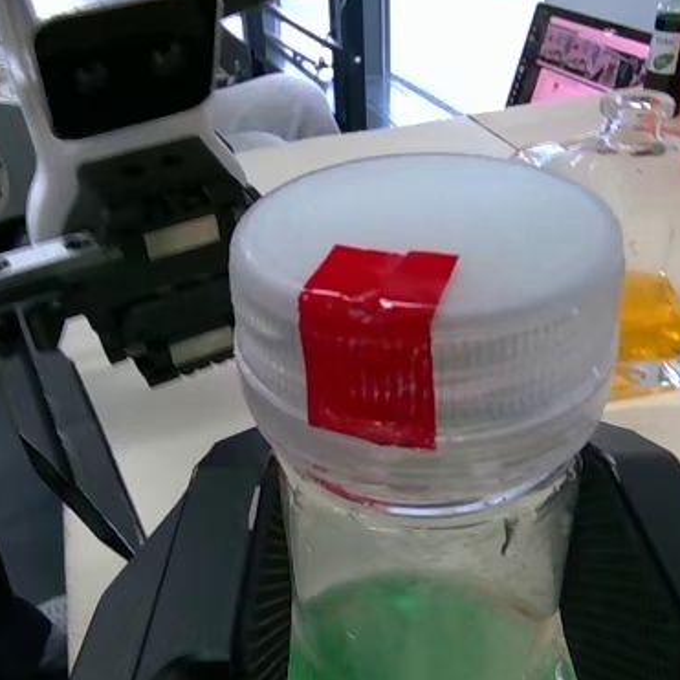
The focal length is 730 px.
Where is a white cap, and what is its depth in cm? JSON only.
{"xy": [526, 312], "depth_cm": 5.9}
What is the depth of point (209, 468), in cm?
7.9
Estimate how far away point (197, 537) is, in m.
0.069
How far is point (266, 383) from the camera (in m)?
0.067
